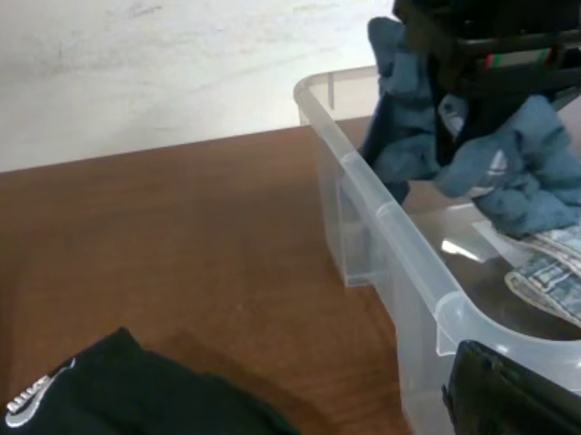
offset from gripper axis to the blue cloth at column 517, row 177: Right 16 cm / down 3 cm.
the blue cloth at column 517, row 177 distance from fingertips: 24 cm.
